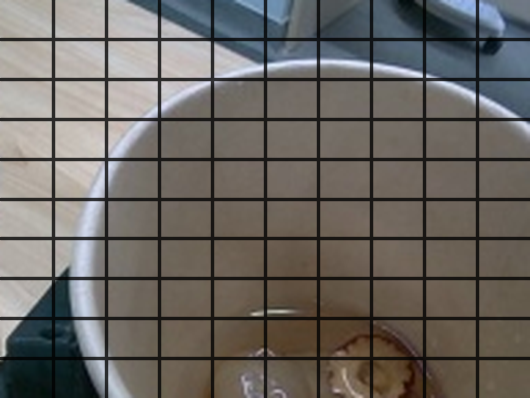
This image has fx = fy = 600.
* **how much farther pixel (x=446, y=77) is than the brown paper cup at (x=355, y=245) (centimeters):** 156.9
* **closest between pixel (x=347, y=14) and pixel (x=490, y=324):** pixel (x=490, y=324)
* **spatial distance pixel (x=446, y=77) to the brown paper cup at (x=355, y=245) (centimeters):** 168.2
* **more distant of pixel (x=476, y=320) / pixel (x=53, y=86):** pixel (x=53, y=86)
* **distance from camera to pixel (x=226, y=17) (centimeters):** 167.8
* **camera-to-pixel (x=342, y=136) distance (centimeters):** 10.7
